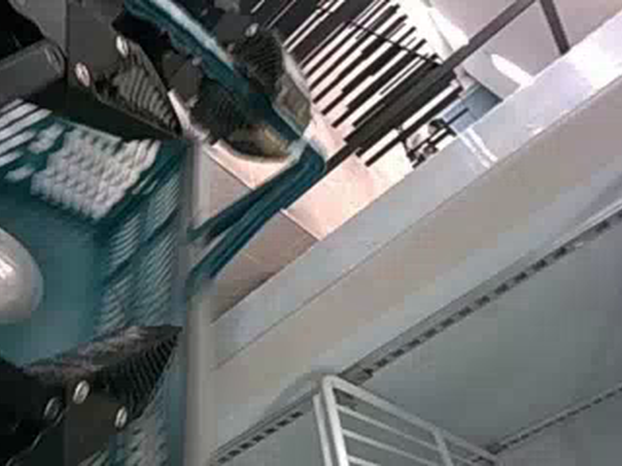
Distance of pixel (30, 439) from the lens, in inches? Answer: 4.0 in
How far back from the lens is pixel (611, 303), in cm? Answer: 31.5 cm
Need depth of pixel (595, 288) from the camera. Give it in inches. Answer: 11.7 in
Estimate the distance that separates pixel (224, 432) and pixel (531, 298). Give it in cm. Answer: 25.3 cm
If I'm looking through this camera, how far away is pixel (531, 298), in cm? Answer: 28.9 cm
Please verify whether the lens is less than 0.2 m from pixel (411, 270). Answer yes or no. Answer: no
